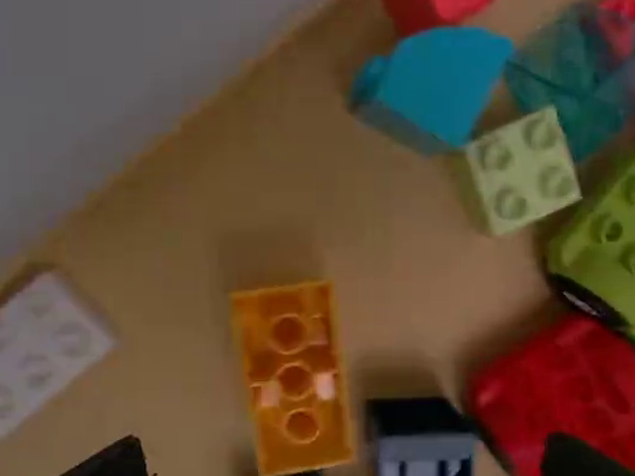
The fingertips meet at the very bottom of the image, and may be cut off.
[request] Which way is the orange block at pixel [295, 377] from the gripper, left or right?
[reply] left
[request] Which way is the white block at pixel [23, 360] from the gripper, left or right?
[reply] left
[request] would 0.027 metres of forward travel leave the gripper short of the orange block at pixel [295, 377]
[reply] yes
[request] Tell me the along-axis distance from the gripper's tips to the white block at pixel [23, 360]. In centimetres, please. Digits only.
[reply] 5.9
